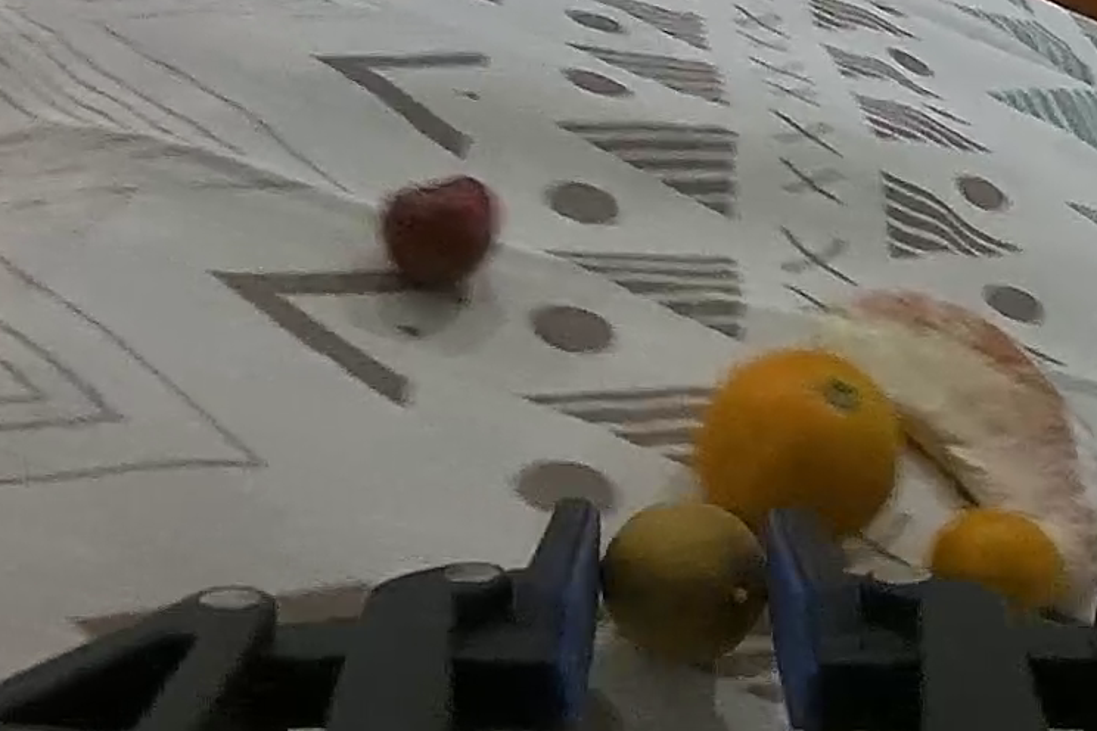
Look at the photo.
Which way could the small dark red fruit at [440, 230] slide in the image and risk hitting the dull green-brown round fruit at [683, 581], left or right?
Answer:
Right.
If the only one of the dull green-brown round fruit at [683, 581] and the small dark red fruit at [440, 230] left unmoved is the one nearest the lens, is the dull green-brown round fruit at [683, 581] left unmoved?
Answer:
Yes.
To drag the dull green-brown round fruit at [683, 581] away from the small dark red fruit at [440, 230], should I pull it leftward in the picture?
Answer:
No.
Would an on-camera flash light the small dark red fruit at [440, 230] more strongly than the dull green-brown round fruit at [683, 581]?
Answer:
No.
